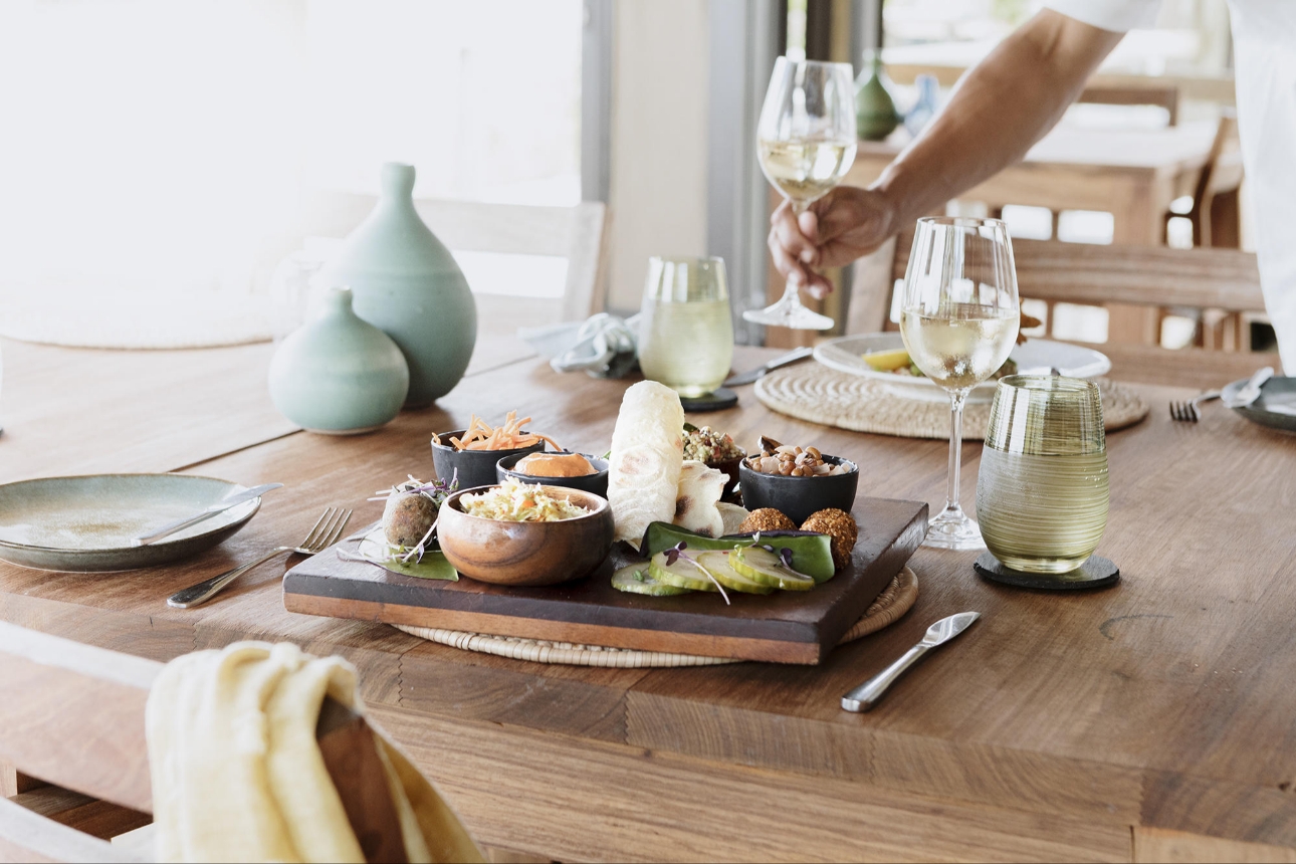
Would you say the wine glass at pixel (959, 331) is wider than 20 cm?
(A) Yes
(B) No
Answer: (B) No
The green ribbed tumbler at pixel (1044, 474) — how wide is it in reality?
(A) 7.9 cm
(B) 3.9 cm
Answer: (A) 7.9 cm
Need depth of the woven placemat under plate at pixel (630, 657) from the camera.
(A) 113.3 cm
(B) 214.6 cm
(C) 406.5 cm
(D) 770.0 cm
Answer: (A) 113.3 cm
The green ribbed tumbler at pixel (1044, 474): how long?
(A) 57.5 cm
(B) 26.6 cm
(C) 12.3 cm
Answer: (C) 12.3 cm
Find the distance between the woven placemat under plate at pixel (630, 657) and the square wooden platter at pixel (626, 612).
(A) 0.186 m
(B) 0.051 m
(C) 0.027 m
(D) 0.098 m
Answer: (C) 0.027 m
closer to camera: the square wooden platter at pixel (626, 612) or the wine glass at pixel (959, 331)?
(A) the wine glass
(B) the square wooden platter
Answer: (B) the square wooden platter
